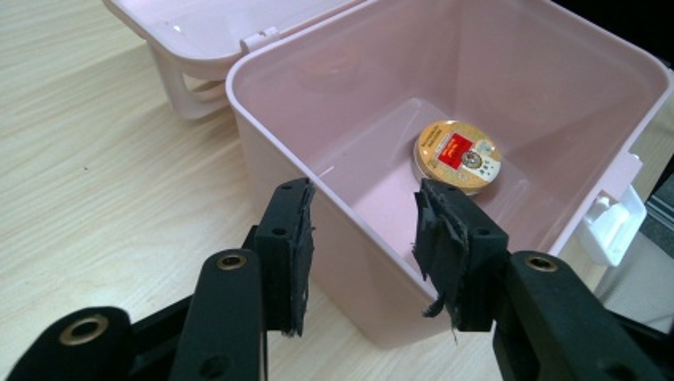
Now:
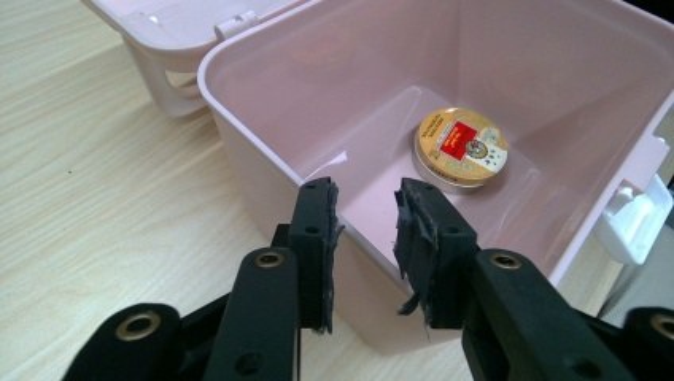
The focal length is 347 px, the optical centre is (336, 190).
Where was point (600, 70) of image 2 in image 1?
[586, 91]
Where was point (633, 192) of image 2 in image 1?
[610, 202]
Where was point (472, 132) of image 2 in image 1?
[468, 144]
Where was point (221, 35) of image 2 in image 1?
[246, 48]
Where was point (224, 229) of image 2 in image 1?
[233, 227]
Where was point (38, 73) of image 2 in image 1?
[56, 73]
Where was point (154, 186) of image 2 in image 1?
[167, 184]
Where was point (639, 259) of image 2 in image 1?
[615, 261]
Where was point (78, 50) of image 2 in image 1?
[94, 51]
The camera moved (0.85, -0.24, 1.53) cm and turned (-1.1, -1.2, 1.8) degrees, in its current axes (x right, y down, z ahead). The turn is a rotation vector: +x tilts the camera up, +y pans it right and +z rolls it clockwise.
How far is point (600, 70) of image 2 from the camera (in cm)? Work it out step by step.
In image 1: (586, 91)
Lens distortion: small
Corrected for the turn = (586, 91) rotated by (1.1, 1.2, -1.8) degrees = (595, 74)
Parallax in x = 595 - 600 = -5 px, too small to triangulate
Estimated depth ≈ 21.7 cm
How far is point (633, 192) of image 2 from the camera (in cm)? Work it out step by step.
In image 1: (610, 202)
Lens distortion: small
Corrected for the turn = (610, 202) rotated by (1.1, 1.2, -1.8) degrees = (622, 187)
Parallax in x = 622 - 633 = -11 px
Pixels from centre = 622 - 336 = 286 px
Depth = (focal length × move right - pixels from centre × move ahead) / parallax = (347 × 0.85 - 286 × 1.53) / (-11) = (294.95 - 437.58) / (-11) = -142.63 / (-11) = 13.0 cm
